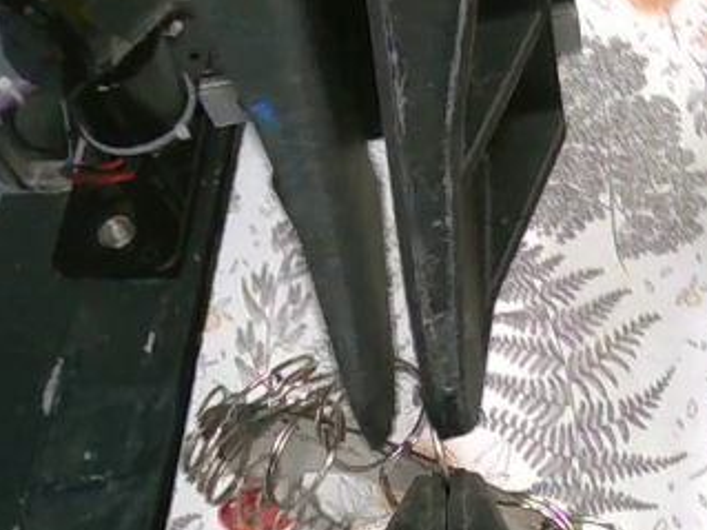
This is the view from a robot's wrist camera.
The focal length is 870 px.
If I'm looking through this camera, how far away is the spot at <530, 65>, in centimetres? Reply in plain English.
In this image, the depth of the spot at <530, 65> is roughly 16.9 cm.
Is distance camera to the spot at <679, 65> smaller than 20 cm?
no
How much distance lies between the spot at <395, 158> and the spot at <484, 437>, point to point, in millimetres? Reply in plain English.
The 3D distance between the spot at <395, 158> and the spot at <484, 437> comes to 283 mm.
